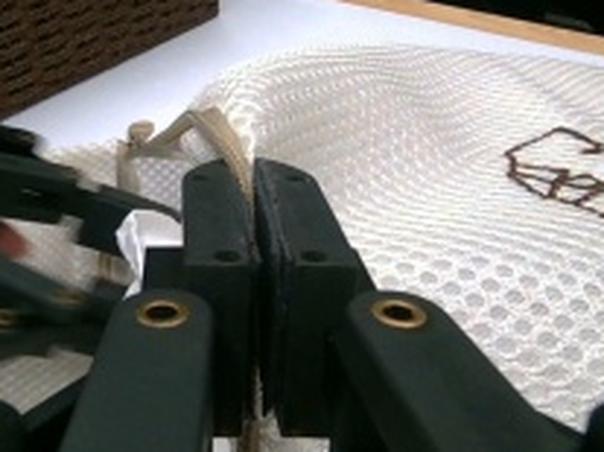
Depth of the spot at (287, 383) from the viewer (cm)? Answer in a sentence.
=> Looking through the camera, the spot at (287, 383) is about 8.3 centimeters away.
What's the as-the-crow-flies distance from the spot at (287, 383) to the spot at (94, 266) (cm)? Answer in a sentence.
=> Measured point to point, the spot at (287, 383) and the spot at (94, 266) are 15.9 centimeters apart.
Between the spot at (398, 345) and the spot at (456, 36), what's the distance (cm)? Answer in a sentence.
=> From the spot at (398, 345) to the spot at (456, 36) it is 42.5 centimeters.
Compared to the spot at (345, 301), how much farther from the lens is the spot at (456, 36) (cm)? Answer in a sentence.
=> The spot at (456, 36) sits deeper in the scene than the spot at (345, 301), by 37.7 centimeters.
